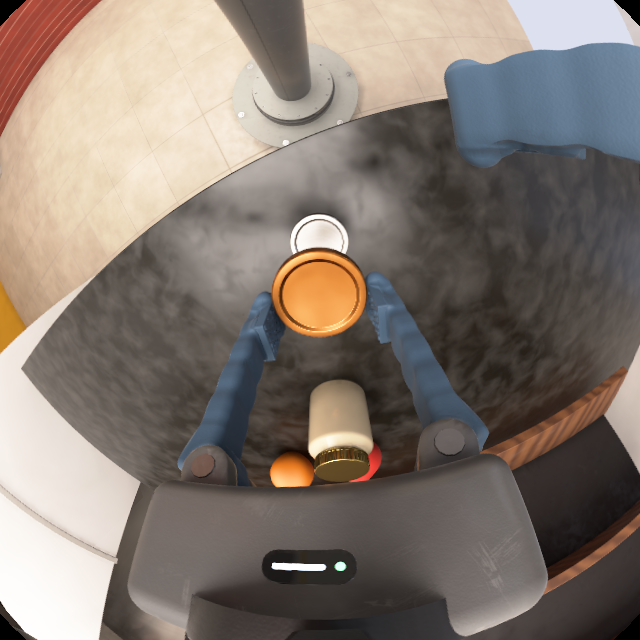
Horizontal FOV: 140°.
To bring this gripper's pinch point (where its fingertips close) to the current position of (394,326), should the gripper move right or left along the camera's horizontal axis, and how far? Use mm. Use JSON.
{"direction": "right", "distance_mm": 34}

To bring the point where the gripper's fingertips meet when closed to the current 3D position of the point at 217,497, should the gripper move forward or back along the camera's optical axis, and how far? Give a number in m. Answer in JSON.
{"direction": "back", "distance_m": 0.125}

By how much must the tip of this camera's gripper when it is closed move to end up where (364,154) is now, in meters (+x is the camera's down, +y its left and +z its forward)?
(-0.154, -0.042, 0.045)

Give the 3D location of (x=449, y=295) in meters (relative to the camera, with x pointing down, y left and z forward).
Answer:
(-0.031, -0.165, 0.304)

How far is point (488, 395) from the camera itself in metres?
0.413

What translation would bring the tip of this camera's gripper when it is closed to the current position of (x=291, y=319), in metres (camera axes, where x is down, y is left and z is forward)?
(0.010, 0.020, -0.006)

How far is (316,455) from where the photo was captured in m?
0.303

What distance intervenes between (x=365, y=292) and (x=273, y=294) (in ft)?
0.187

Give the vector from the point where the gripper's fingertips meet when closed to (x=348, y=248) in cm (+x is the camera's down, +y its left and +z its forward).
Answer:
(-6.7, -2.9, 9.9)

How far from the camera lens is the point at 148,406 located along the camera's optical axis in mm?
430

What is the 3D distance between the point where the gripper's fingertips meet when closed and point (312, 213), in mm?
120

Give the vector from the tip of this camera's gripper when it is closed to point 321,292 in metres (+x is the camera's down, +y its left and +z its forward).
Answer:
(-0.006, 0.001, -0.015)

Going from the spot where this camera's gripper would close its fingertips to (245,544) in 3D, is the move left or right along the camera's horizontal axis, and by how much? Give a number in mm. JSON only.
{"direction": "left", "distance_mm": 18}

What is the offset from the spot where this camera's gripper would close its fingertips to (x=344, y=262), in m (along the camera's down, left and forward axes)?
(-0.023, -0.012, -0.027)

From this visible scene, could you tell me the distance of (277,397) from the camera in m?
0.399

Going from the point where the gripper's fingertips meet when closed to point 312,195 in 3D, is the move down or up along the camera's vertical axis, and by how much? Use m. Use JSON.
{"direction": "up", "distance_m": 0.116}

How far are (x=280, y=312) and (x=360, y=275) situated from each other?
5.6 centimetres

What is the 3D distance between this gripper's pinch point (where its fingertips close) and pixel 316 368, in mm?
205

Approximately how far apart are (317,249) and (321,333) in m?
0.057

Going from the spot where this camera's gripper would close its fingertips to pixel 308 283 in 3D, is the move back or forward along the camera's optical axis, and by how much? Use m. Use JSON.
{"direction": "back", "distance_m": 0.018}
